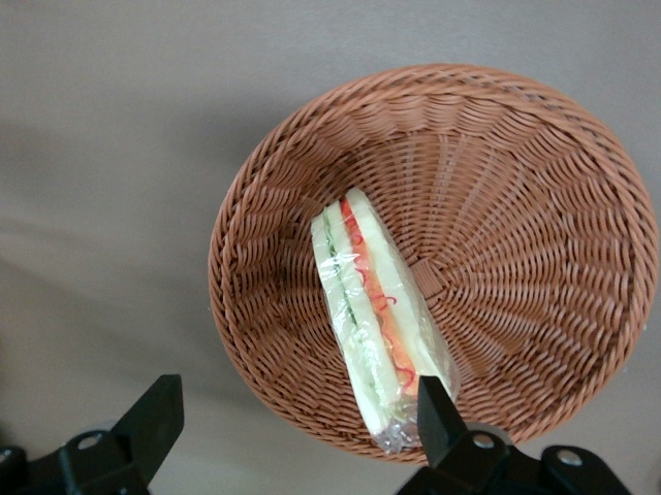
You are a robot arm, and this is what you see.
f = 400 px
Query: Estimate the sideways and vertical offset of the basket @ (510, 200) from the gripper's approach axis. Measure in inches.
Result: Move the gripper 5.4 in to the right and 2.7 in up.
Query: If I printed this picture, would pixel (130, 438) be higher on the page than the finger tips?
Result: No.
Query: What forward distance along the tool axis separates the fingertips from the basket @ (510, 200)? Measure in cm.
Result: Around 13.1 cm to go.
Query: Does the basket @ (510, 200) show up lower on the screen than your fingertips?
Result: No.
